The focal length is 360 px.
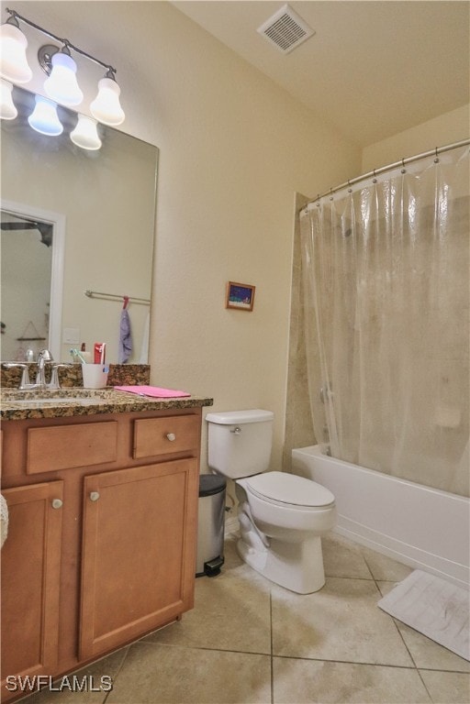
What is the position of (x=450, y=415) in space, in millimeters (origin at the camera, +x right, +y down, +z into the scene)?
(1069, 317, 1784)

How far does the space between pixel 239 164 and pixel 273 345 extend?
1.06m

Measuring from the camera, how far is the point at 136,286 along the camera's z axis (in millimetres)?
1651

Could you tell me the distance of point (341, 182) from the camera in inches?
103

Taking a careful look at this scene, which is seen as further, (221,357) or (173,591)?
(221,357)

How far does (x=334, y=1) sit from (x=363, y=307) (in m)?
1.45

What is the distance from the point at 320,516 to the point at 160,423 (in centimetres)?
82

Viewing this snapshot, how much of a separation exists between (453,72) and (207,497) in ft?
8.68

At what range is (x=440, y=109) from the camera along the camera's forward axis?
2.31m

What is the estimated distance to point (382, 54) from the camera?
76.1 inches

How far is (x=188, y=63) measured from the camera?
5.86 ft

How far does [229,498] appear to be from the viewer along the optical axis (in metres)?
2.05

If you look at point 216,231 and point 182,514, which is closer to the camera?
point 182,514

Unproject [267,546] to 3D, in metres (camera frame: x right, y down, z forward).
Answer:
(0.15, 0.92, 1.69)

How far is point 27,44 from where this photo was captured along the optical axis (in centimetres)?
129

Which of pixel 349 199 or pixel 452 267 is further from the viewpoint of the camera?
pixel 349 199

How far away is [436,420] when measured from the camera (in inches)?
71.8

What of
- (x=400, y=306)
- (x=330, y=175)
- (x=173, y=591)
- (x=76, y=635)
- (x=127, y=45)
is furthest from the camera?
(x=330, y=175)

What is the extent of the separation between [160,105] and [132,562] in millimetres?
1905

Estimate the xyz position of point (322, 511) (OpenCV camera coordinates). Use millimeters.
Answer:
(368, 672, 1508)

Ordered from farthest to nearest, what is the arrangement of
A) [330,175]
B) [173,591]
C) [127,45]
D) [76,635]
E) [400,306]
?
[330,175] > [400,306] > [127,45] > [173,591] > [76,635]

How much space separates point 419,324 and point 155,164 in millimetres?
1527

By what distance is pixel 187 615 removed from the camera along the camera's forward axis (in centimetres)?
139
